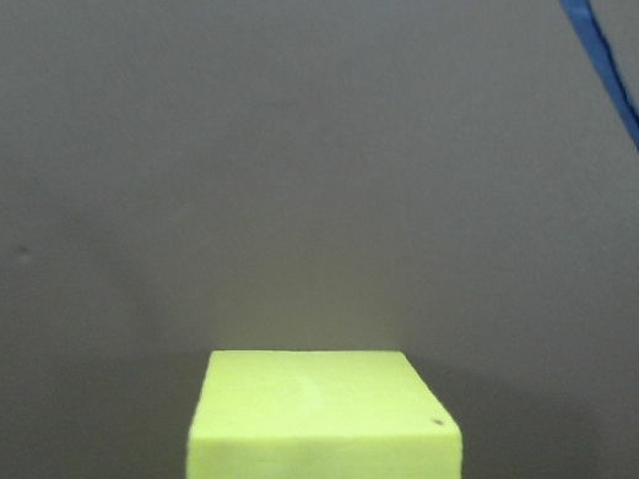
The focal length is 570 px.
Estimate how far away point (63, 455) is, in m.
0.179
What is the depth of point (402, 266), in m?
0.189
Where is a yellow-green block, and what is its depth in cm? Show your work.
Pixel: (291, 422)
Endpoints: (194, 421), (453, 421)
Apparent span = 453 - 194 = 259 px
Physical span ~ 5.8 cm
Distance from the camera = focal length * physical span / apparent span = 570 * 5.8 / 259 = 12.8 cm
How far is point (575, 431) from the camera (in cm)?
19.8
